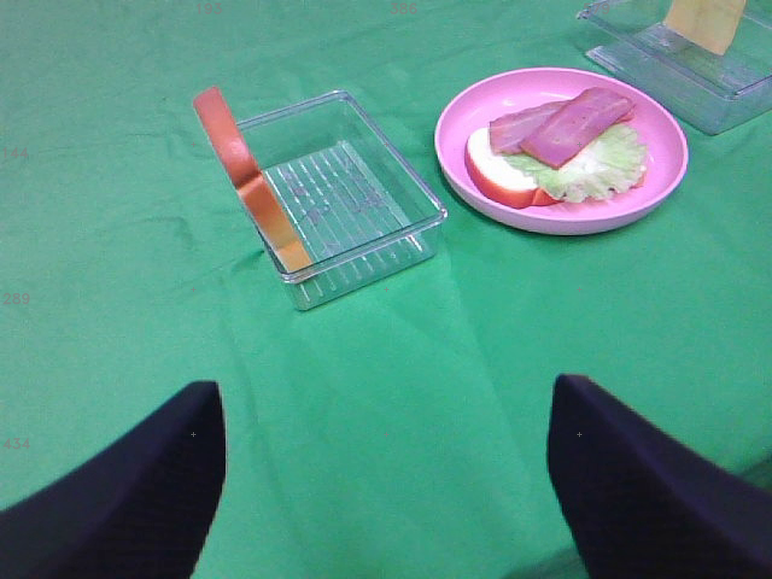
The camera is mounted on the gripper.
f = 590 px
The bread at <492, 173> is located 40.6 cm from the end effector's fingertips.
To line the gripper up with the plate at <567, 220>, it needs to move 14.5 cm right.
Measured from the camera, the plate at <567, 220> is 45.7 cm away.
